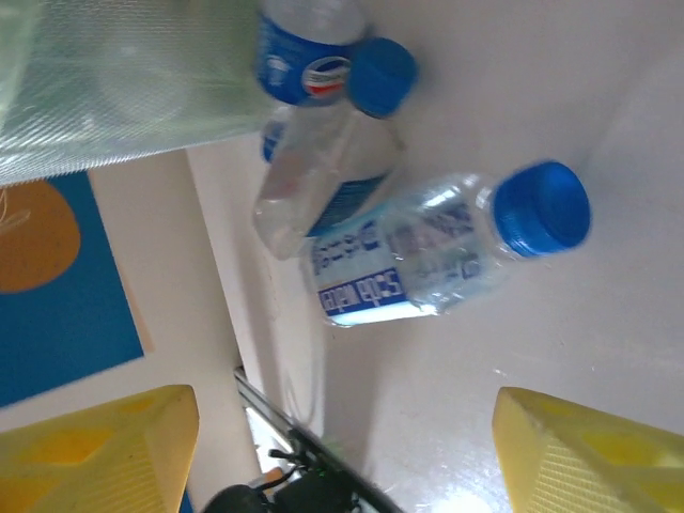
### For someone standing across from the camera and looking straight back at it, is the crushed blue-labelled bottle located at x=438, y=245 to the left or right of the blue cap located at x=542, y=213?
right

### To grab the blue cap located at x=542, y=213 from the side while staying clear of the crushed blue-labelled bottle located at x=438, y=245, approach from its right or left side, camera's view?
right

